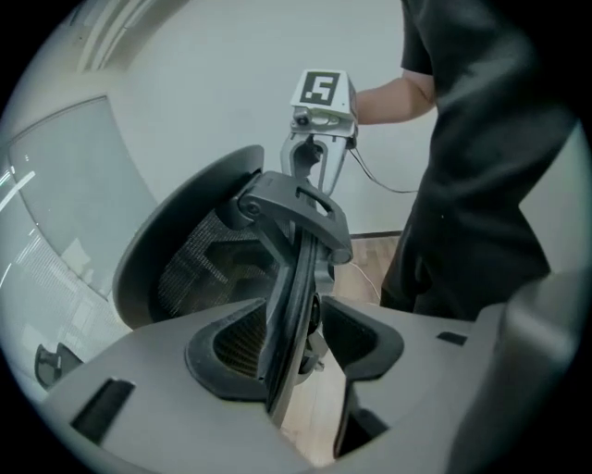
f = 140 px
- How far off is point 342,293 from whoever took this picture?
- That's 105.9 cm.
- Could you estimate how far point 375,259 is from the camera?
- 120.7 cm, roughly.
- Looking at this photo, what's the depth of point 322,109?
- The camera is 16.3 cm from point 322,109.
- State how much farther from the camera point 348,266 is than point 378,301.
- About 29.0 cm.
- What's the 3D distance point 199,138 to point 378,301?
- ~193.3 cm
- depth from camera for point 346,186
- Point 346,186 sits about 116.8 cm away.
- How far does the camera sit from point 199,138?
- Point 199,138 sits about 85.9 cm away.
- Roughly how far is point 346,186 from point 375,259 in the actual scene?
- I'd say 73.0 cm.
